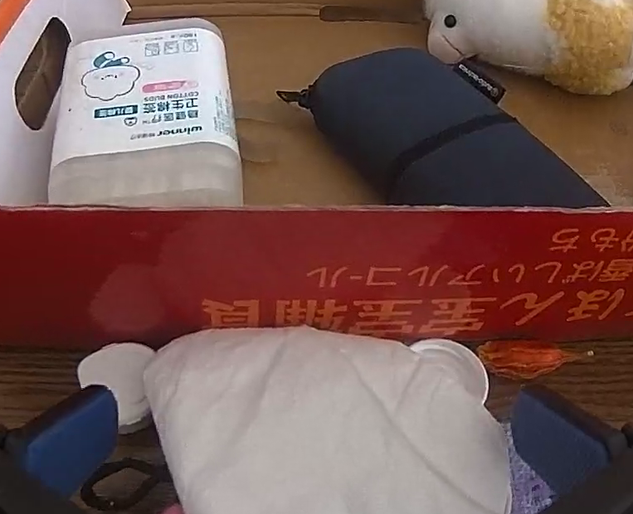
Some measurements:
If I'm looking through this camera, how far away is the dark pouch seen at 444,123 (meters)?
0.228 meters.
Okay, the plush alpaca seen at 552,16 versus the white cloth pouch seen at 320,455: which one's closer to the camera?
The white cloth pouch.
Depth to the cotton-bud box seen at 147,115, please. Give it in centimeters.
19.6 centimeters.
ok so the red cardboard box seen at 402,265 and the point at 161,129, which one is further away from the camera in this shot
The point at 161,129.
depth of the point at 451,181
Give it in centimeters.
20.9 centimeters.
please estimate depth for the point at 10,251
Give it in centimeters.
14.9 centimeters.
